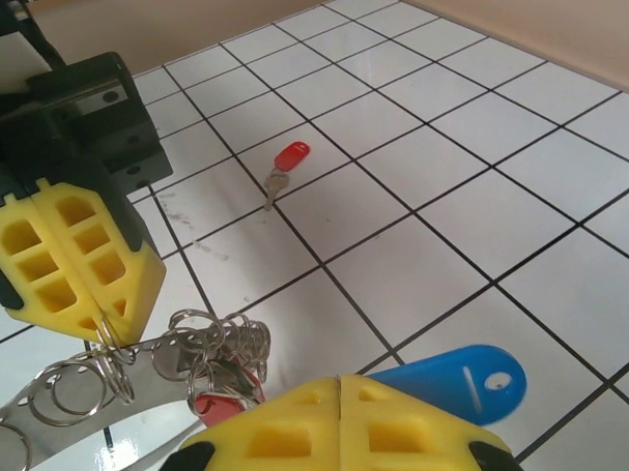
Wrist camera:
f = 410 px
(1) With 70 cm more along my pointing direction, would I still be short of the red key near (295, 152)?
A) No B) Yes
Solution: A)
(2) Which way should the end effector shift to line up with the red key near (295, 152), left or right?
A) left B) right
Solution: A)
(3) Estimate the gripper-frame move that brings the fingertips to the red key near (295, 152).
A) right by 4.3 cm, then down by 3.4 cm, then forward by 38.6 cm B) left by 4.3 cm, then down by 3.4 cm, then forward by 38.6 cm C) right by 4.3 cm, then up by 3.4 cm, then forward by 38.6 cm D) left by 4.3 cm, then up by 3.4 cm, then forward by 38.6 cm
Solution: B)
